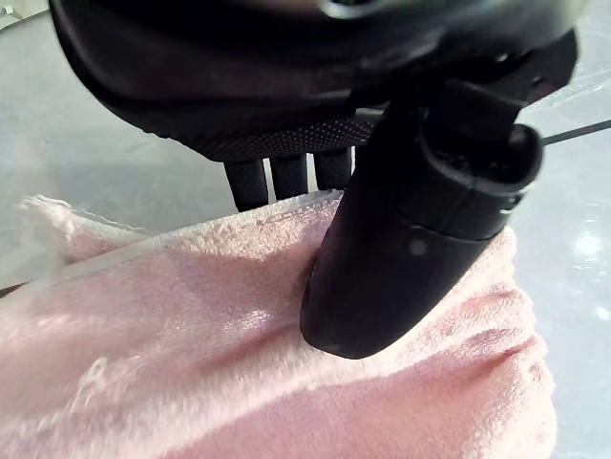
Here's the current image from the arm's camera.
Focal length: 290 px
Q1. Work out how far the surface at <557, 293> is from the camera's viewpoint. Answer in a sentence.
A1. Along the camera's viewing axis, the surface at <557, 293> is 21 cm out.

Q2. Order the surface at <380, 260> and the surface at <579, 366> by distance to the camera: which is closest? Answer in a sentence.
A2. Out of the surface at <380, 260> and the surface at <579, 366>, closest to the camera is the surface at <380, 260>.

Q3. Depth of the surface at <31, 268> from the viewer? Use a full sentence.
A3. The camera's distance to the surface at <31, 268> comes out to 18 cm.

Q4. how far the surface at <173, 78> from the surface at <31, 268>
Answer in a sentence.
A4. The real-world distance between the surface at <173, 78> and the surface at <31, 268> is approximately 21 cm.

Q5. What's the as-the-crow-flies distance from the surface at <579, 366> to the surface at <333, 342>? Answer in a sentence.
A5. The estimated distance from the surface at <333, 342> to the surface at <579, 366> is 20 cm.

